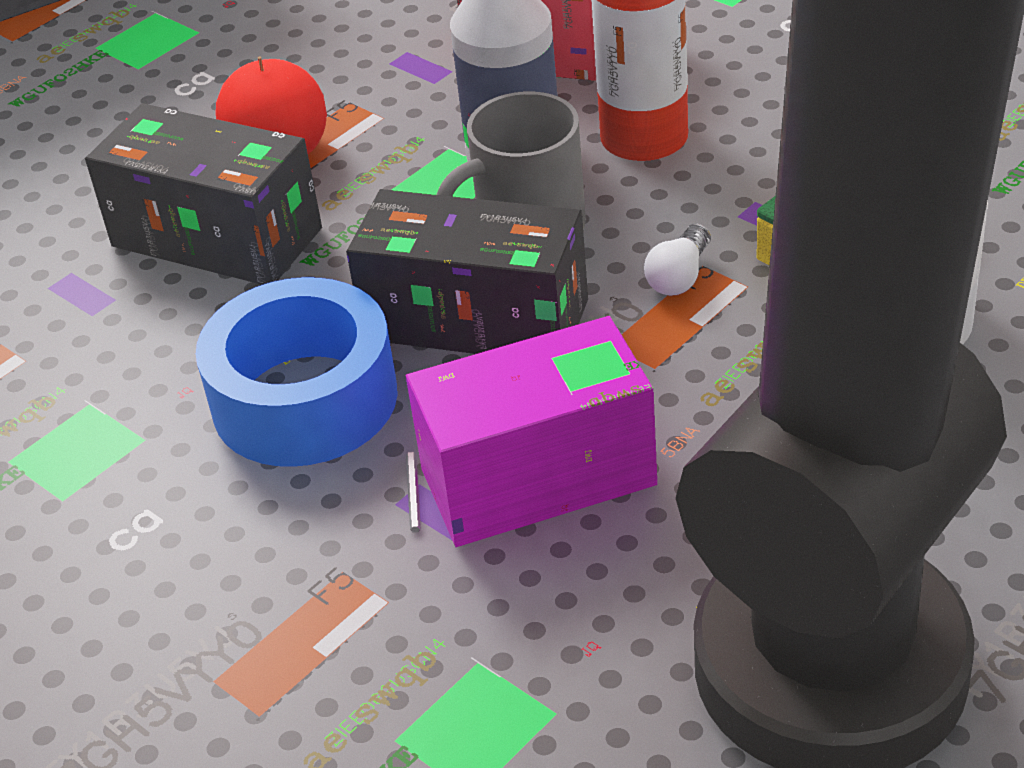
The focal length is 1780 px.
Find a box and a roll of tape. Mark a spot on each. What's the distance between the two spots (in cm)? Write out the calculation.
Box: at (206, 193), depth ≈ 109.4 cm
Roll of tape: at (308, 407), depth ≈ 97.9 cm
Difference in the image plane ≈ 15.1 cm
Depth difference = 109.4 - 97.9 = 11.5 cm
Straight-line distance = √(difference in the image plane² + depth difference²) = √(15.1² + 11.5²) = 19.0 cm
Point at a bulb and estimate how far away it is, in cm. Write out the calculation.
Pixel: (676, 261)
Edges: (669, 241), (693, 281)
Span in pixels = √((693 - 669)² + (281 - 241)²) = 47 px
Real span ≈ 2.8 cm
Distance = focal length · real span / span in pixels = 1780 · 2.8 / 47 = 106.0 cm
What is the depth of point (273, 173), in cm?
109.5
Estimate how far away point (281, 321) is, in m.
1.054
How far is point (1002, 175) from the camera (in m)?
1.148
